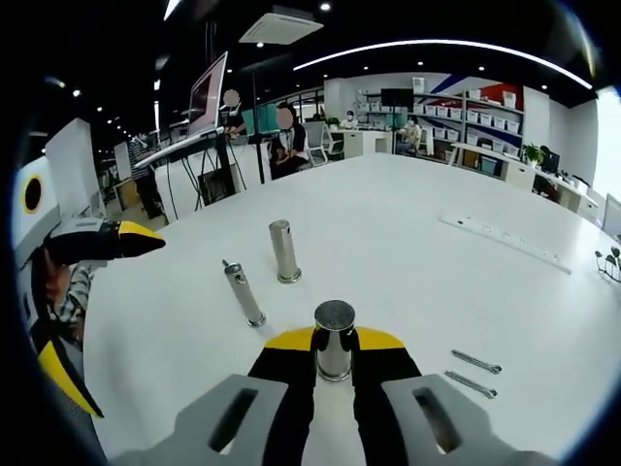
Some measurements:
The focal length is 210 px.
Which is further off, the surface at <457, 164> or the surface at <348, 359>?
A) the surface at <457, 164> B) the surface at <348, 359>
A
I want to know how far the surface at <307, 268> is from the camera.
A) 607 millimeters B) 982 millimeters C) 376 millimeters D) 232 millimeters
D
Tell me if the surface at <314, 166> is beyond 1200 millimeters from the camera.
A) No B) Yes
B
Which sits in front relative to the camera, the surface at <258, 350> or the surface at <212, 188>?
A) the surface at <258, 350> B) the surface at <212, 188>
A
How far is the surface at <316, 414> from where the picture was taken?
A) 98 millimeters B) 59 millimeters
A
